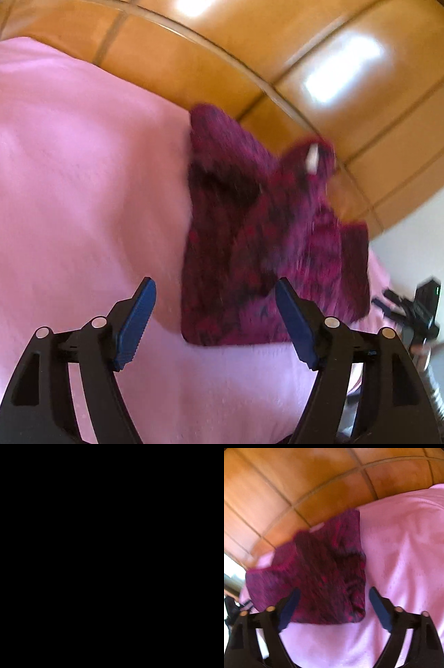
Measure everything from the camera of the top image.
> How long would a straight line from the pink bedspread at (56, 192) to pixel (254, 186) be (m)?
Roughly 0.210 m.
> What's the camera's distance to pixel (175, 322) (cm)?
It's roughly 14.4 cm from the lens.
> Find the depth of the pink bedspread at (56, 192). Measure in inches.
Looks like 5.1 in.
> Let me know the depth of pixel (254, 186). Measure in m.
The camera is 0.249 m from pixel (254, 186).
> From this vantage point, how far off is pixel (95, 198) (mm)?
Its depth is about 152 mm.
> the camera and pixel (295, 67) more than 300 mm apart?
yes
